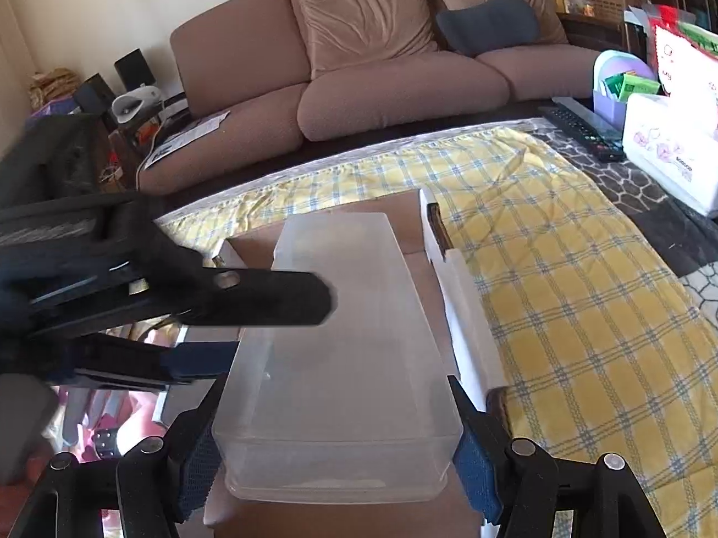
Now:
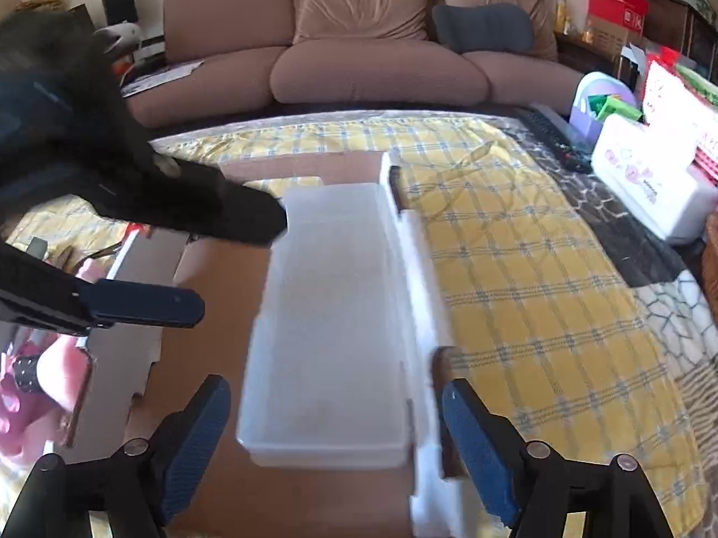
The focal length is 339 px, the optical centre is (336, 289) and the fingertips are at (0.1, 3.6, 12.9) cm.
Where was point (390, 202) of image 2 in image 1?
[433, 241]
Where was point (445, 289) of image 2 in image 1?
[498, 318]
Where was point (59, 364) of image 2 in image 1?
[138, 434]
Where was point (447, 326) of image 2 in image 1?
[500, 359]
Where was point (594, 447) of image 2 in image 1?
[656, 452]
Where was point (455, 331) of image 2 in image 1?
[511, 360]
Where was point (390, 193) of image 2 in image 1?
[431, 231]
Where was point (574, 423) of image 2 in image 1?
[635, 432]
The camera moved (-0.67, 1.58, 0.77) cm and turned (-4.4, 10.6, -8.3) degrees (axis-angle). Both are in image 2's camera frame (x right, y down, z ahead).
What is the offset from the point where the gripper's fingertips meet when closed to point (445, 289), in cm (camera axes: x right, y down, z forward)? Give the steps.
Match in image 1: (498, 318)
Lens distortion: too large to triangulate
Depth ≈ 23.1 cm
Right of the camera ≈ 7.7 cm
Down from the camera ≈ 0.0 cm
From the fingertips = (right, down, depth) - fingertips = (7.7, 0.0, 23.1) - (0.1, 3.6, 12.9) = (7.6, -3.6, 10.2) cm
Is that point where the fingertips would close? no
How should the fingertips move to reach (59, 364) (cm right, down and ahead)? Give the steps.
Match in image 1: (138, 434)
Lens distortion: too large to triangulate
Depth ≈ 14.8 cm
Right of the camera ≈ -16.6 cm
Down from the camera ≈ 4.5 cm
From the fingertips = (right, down, depth) - fingertips = (-16.6, 4.5, 14.8) - (0.1, 3.6, 12.9) = (-16.7, 0.9, 1.9) cm
Is that point where the fingertips would close? no
